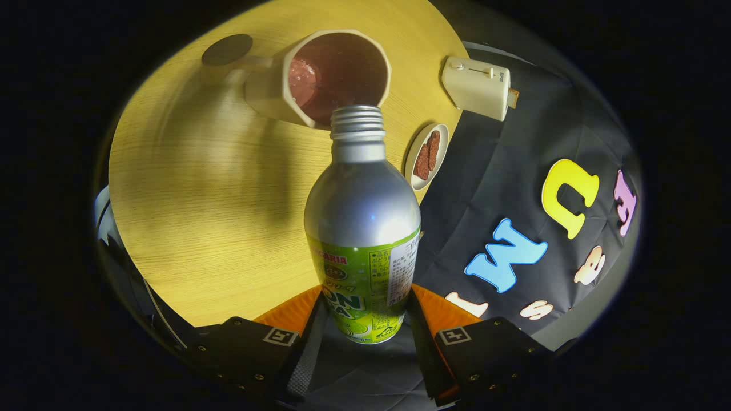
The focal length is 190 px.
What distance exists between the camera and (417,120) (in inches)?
13.65

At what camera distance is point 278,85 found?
0.243ft

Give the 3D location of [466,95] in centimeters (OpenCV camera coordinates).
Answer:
(22.8, -32.4, 31.5)

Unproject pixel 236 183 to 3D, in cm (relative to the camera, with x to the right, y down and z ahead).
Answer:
(-15.9, -4.0, 17.7)

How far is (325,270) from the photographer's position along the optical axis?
0.093 meters

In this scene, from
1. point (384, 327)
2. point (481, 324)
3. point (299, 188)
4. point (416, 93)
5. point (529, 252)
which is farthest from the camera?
point (529, 252)

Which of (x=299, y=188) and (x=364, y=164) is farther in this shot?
(x=299, y=188)

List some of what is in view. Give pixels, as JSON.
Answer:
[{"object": "cup", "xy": [320, 77]}]

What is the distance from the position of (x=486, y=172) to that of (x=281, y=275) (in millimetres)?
740

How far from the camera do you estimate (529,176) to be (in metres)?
0.499

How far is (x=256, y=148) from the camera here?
175 millimetres

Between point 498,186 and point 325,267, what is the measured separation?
71.6 cm

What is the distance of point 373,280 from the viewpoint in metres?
0.089

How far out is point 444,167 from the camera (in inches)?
26.59

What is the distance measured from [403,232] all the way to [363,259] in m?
0.023

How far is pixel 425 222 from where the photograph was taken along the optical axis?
2.492ft

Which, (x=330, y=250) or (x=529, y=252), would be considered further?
(x=529, y=252)

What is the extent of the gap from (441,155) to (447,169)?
197 mm
